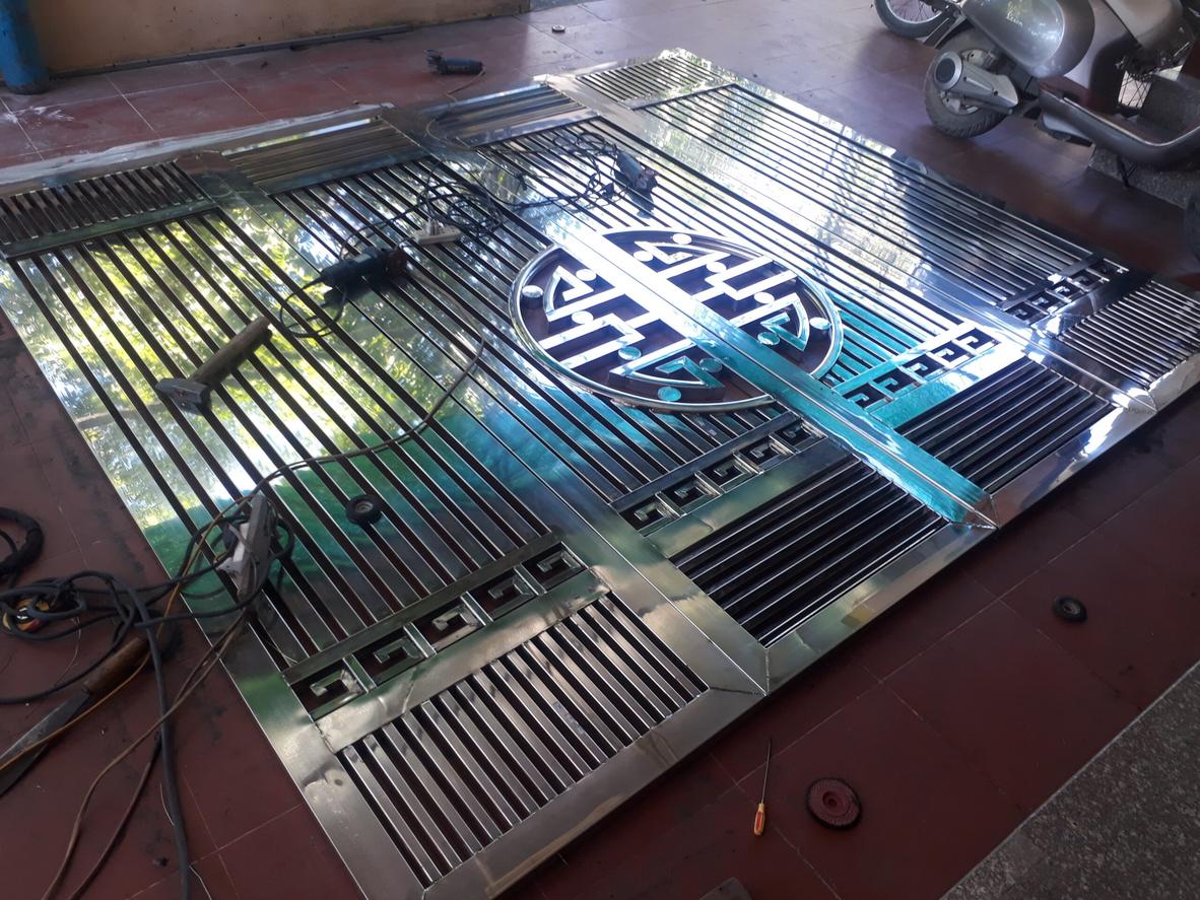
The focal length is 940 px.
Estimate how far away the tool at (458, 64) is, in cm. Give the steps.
Edges: (426, 59), (483, 71)
True span across the line of sight ≈ 26.4 cm
Span in pixels = √((483 - 426)² + (71 - 59)²) = 58 px
Distance from the camera = focal length × true span / span in pixels = 940 × 26.4 / 58 = 427.9 cm
